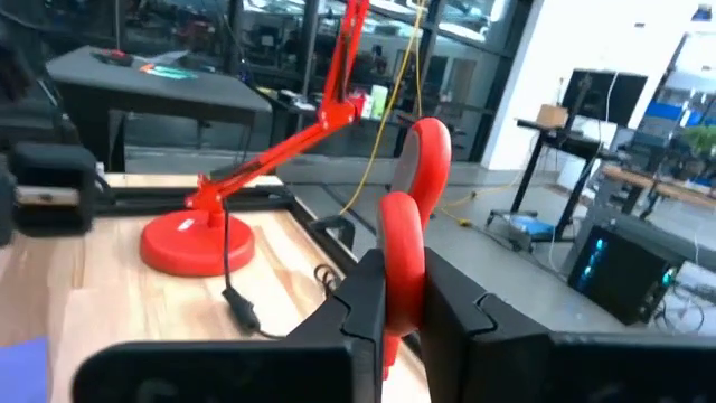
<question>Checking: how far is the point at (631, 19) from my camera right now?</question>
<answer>The depth is 460 cm.</answer>
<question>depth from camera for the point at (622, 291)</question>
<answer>Somewhere near 235 cm.</answer>
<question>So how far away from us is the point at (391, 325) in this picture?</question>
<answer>Depth: 9 cm.</answer>
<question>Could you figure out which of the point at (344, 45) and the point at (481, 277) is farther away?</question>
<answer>The point at (481, 277) is further away.</answer>
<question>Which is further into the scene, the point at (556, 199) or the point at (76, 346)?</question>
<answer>It would be the point at (556, 199).</answer>
